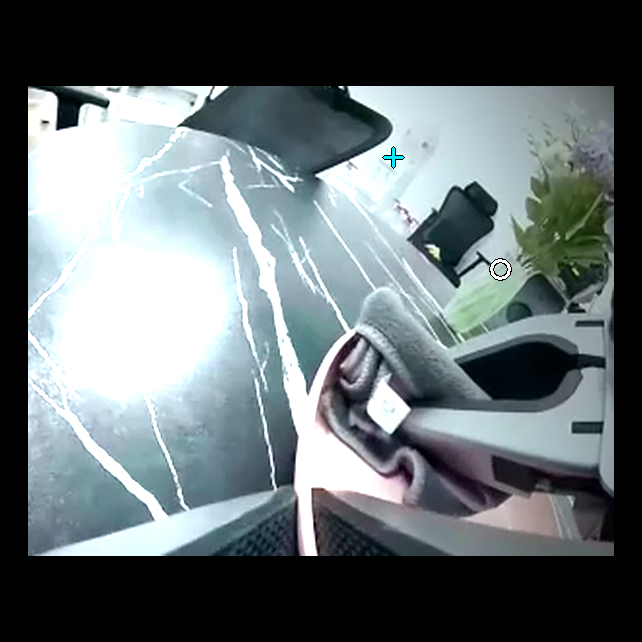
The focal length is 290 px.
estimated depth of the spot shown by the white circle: 36 cm
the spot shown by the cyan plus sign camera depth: 257 cm
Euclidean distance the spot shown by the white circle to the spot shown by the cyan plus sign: 270 cm
